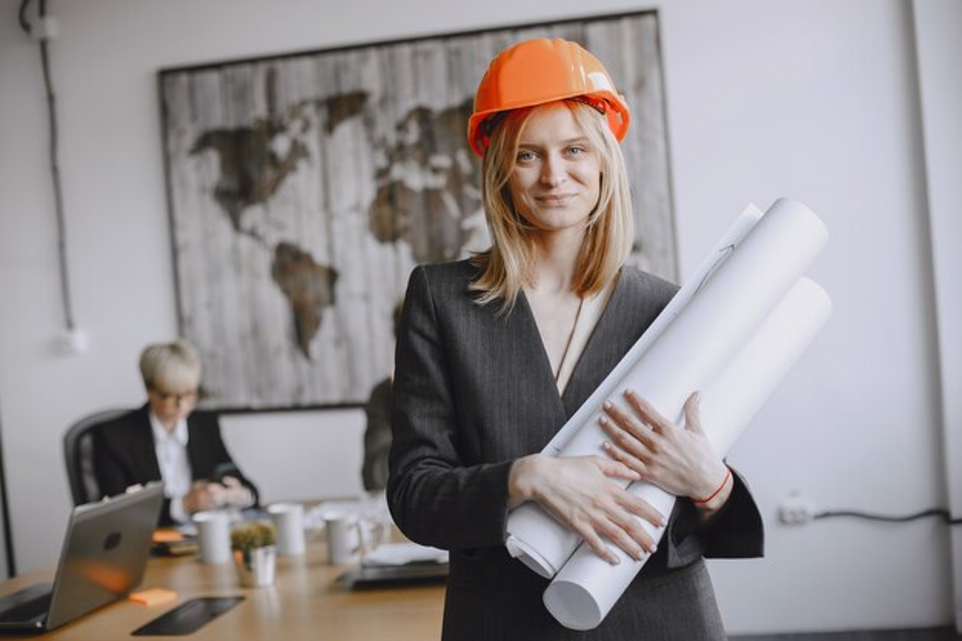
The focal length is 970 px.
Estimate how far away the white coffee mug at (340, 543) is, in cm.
230.3
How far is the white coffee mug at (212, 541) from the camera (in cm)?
244.1
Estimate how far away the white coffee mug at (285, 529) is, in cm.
244.1
